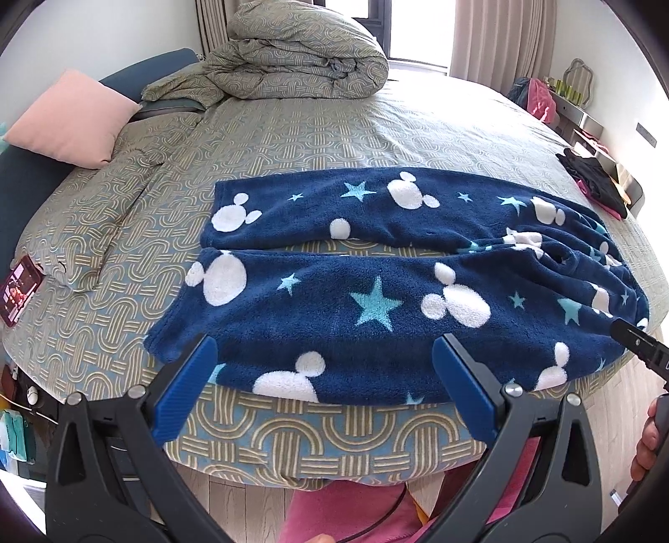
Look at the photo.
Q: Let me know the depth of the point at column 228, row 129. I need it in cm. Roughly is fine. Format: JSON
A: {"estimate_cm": 63}
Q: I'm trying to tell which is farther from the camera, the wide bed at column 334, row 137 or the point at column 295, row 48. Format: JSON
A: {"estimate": "point at column 295, row 48"}
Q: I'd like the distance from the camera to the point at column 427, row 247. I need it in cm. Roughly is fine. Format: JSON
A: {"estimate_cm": 31}
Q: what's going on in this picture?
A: a pair of black grippers with blue pads is in front of a bed, where navy fabric with white mickey-style shapes and teal stars is laid out, with pillows and a bundled duvet further back.
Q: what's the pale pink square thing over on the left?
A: it's a pink pillow.
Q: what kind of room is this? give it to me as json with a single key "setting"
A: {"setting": "bedroom"}
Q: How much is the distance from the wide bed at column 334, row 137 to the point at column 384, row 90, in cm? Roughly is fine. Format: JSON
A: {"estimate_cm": 55}
